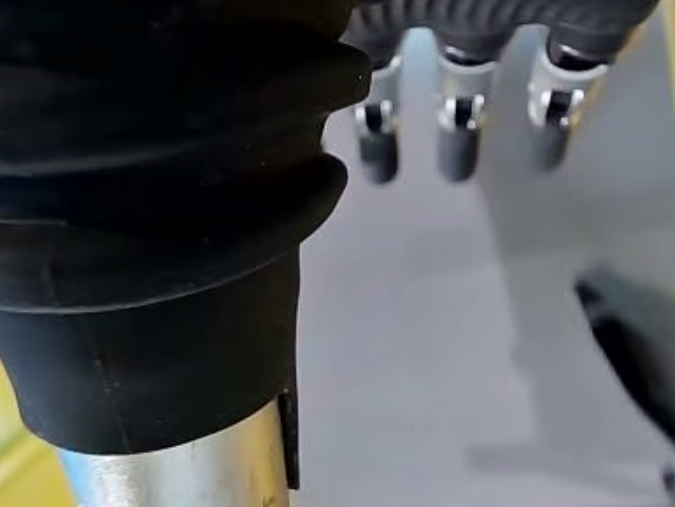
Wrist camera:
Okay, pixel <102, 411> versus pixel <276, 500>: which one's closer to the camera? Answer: pixel <102, 411>
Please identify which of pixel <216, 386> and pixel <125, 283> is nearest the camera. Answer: pixel <125, 283>
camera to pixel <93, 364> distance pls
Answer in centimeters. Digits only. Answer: 7.7
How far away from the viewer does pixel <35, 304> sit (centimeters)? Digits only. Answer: 6.3
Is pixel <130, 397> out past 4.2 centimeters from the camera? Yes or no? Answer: yes
